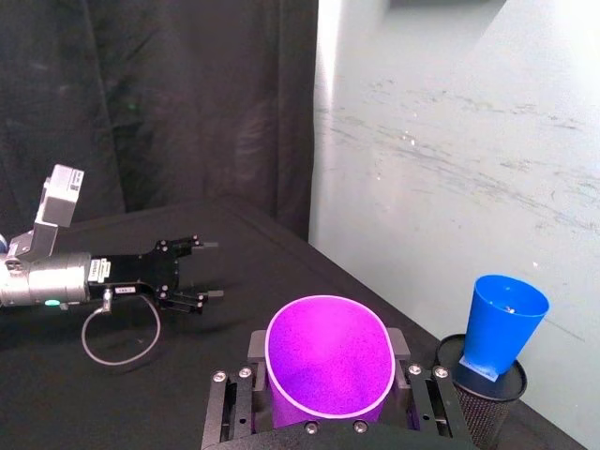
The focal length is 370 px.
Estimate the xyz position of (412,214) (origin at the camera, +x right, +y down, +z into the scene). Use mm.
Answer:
(265, -27, 871)

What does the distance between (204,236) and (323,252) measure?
1.814 feet

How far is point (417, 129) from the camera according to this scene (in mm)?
807

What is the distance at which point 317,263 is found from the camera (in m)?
0.69

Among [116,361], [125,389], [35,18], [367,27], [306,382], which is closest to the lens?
[306,382]

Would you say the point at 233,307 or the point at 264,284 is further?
the point at 264,284

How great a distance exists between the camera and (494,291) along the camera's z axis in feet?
1.21

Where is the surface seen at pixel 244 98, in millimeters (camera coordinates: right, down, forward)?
(-130, -298, 866)

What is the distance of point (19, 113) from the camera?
65.5 cm

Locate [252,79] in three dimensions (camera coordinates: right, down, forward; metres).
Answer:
(-0.108, -0.339, 0.852)

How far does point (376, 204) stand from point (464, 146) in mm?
294

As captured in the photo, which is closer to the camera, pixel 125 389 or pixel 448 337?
pixel 448 337

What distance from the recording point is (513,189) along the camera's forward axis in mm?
656

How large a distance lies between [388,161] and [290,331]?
79.6cm

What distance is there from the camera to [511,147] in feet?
2.11

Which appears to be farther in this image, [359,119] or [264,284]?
[359,119]

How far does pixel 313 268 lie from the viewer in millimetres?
677

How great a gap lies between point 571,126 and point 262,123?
62.4cm

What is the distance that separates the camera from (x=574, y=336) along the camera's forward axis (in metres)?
0.62

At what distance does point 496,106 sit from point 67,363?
767mm

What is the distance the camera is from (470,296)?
78.3 centimetres

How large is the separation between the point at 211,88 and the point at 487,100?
1.858 ft

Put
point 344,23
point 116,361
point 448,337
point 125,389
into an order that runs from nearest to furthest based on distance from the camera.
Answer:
point 448,337, point 125,389, point 116,361, point 344,23
